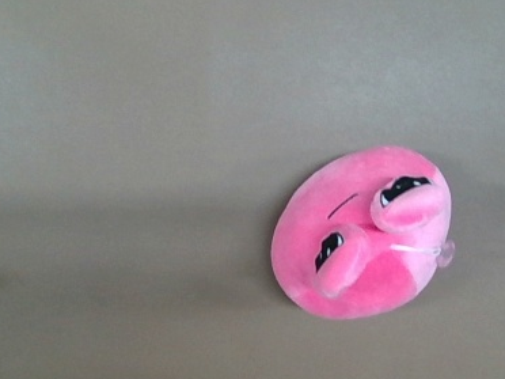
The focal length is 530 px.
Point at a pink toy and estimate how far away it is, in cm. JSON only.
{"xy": [361, 242], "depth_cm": 41.3}
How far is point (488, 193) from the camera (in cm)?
58.3
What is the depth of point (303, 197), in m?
0.52
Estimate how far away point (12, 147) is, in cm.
59.7
